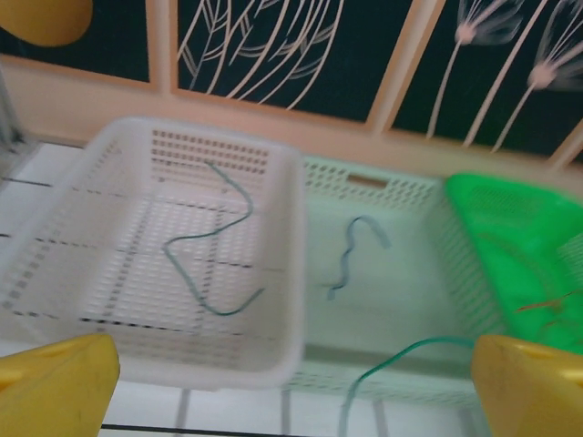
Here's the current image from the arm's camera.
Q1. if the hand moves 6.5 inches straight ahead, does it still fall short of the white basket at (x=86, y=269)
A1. yes

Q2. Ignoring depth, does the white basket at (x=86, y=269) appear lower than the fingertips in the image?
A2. no

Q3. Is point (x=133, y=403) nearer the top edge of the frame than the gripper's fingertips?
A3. no

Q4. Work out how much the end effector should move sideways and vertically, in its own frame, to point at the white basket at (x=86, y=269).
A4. 0.236 meters to the left; 0.159 meters down

